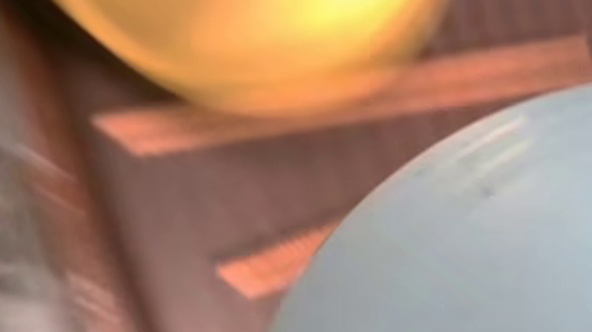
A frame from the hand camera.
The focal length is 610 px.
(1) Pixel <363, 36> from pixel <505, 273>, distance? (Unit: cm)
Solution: 21.4 cm
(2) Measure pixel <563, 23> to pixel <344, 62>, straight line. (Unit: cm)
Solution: 12.3 cm
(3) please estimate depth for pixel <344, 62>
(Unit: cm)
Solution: 27.1 cm
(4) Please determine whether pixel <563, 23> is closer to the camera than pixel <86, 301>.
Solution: no
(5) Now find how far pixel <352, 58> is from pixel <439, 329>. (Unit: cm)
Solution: 21.4 cm
